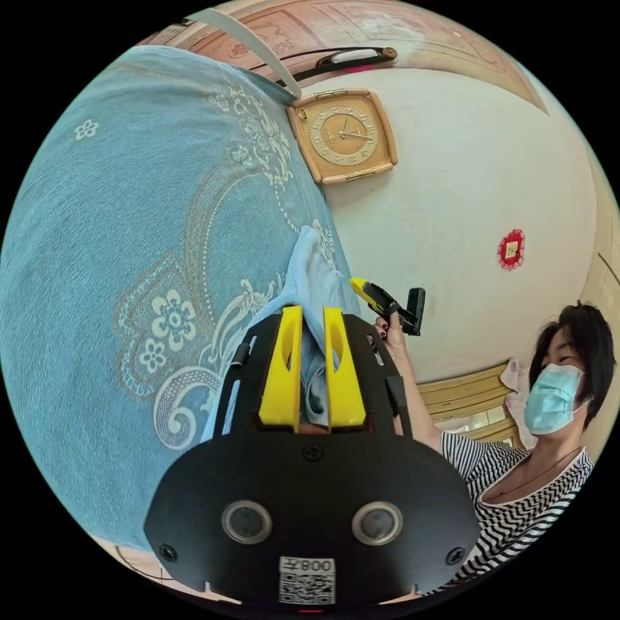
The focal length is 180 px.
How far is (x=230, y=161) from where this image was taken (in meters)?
0.17

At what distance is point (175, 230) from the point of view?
0.354ft

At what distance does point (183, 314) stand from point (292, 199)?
36.0cm

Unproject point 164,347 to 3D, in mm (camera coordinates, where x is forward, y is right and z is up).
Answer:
(94, -97, -21)

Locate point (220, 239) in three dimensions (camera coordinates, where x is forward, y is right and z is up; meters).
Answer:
(0.156, -0.090, 0.074)

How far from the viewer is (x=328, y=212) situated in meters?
0.69

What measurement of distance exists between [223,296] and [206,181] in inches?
4.86

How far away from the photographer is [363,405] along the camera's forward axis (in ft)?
0.21

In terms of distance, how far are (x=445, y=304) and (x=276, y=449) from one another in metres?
1.31

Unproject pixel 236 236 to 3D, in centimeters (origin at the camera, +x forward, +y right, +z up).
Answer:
(17.9, -8.3, 8.7)

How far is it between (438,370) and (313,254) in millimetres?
1871

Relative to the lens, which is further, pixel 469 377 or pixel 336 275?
pixel 469 377

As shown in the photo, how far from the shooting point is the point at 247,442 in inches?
1.91

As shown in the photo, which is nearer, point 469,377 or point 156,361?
point 156,361

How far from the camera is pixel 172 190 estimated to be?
0.329ft

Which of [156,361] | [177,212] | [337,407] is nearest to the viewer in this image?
[337,407]

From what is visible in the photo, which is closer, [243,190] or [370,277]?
[243,190]

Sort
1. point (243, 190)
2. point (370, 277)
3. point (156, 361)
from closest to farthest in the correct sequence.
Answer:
point (156, 361) < point (243, 190) < point (370, 277)

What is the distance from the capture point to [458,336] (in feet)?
3.88

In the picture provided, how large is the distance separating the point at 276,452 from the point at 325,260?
19.66 inches

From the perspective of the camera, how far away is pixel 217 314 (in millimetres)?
144

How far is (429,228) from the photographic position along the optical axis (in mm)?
722

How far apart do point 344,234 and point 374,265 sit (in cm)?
23.0
